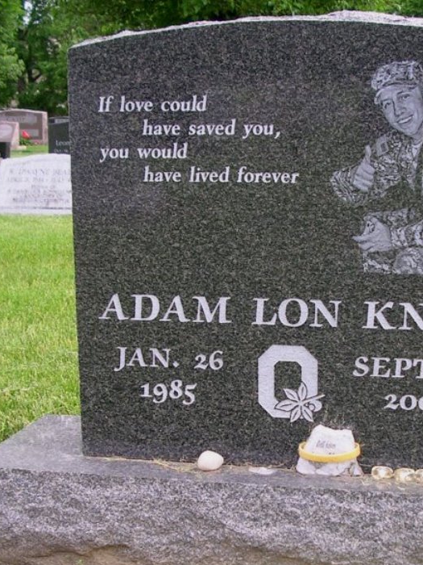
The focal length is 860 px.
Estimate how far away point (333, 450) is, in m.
2.641
